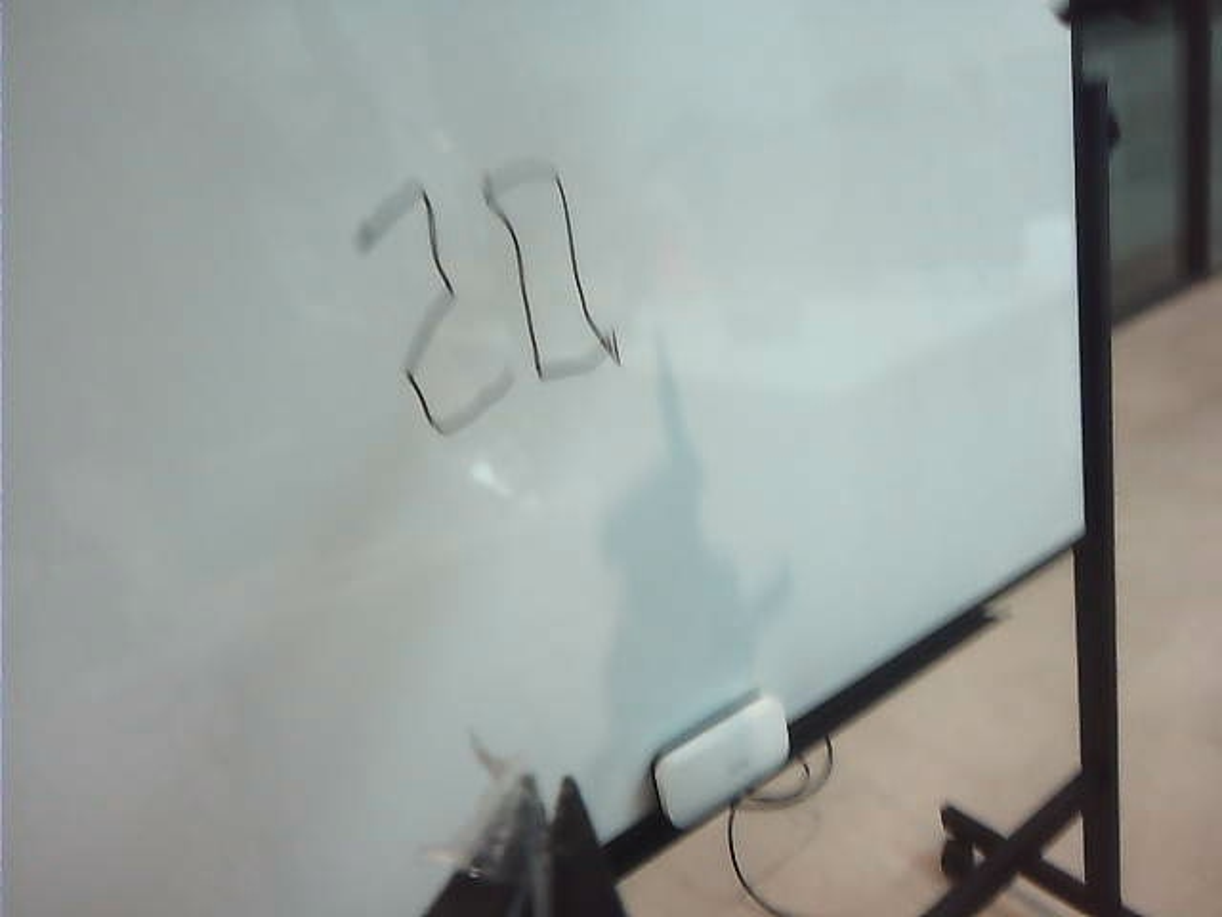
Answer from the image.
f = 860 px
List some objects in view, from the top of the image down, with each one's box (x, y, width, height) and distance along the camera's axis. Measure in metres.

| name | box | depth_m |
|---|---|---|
| whiteboard | [4, 0, 1079, 917] | 0.530 |
| black metal stand | [924, 31, 212, 886] | 0.966 |
| white rectangular device | [653, 695, 136, 134] | 0.714 |
| black cable | [727, 736, 107, 181] | 1.653 |

